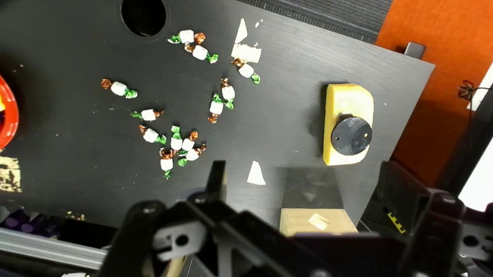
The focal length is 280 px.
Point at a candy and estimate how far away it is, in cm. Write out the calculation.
Position in the image: (148, 114)
Endpoints: (133, 117), (162, 113)
Size in the image = √((162 - 133)² + (117 - 113)²) = 29 px
Actual size ≈ 5.4 cm
Depth = focal length × actual size / size in the image = 280 × 5.4 / 29 = 52.1 cm
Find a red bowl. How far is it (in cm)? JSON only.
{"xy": [9, 128], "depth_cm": 46.7}
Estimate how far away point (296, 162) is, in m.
0.58
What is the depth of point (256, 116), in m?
0.55
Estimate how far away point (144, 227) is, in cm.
9.6
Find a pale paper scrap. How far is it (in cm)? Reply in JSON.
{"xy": [255, 177], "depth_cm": 59.0}
